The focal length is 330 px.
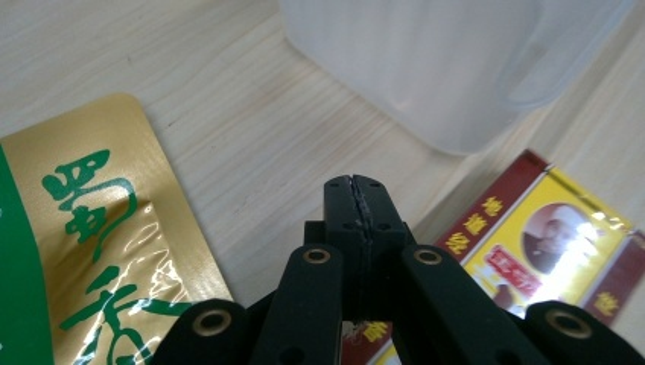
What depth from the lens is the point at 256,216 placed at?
14.6 centimetres

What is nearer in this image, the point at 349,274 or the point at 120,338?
the point at 349,274

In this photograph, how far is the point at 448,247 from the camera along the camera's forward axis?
119 mm

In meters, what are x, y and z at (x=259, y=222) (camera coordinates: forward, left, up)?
(0.145, 0.028, -0.018)

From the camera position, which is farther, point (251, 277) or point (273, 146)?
point (273, 146)

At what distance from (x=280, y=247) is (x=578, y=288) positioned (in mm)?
111

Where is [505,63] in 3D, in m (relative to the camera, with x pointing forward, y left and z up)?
(0.096, -0.054, 0.035)

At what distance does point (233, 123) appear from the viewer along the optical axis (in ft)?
0.545

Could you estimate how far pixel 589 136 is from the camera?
0.564ft

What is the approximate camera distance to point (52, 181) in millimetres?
143

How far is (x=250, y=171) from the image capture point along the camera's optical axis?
15.6cm

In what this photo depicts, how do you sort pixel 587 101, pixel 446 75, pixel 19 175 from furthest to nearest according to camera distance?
pixel 587 101 → pixel 19 175 → pixel 446 75

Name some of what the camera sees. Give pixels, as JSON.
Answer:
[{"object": "clear plastic tub", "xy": [448, 63]}]

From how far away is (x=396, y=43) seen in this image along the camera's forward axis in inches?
4.90

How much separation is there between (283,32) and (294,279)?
0.558 ft

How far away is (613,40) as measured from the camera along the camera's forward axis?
0.669 ft

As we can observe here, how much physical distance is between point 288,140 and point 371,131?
42 mm

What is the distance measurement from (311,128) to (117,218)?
95 millimetres
